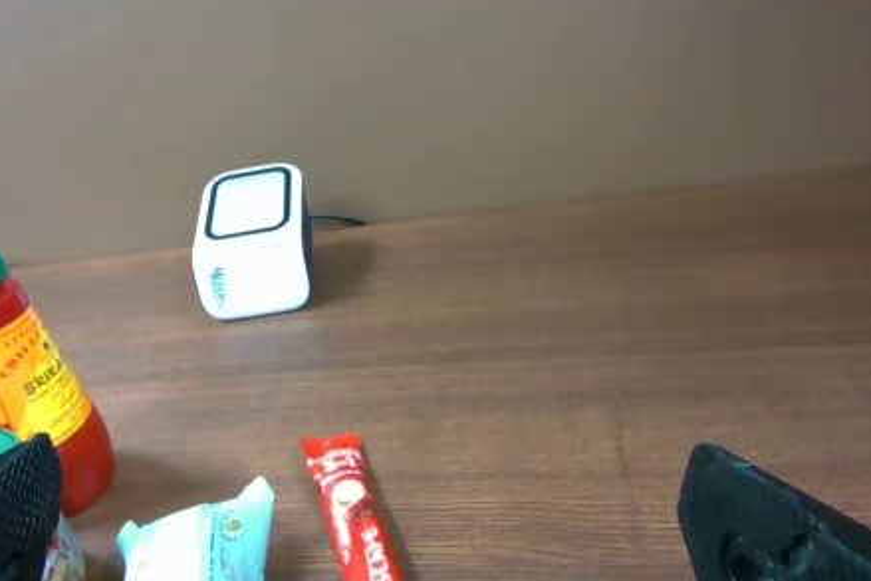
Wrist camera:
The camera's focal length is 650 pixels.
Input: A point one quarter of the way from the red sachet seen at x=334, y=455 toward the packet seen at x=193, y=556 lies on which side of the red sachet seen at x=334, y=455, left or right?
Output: Left.
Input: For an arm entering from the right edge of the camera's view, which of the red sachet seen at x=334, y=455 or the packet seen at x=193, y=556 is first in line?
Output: The red sachet.
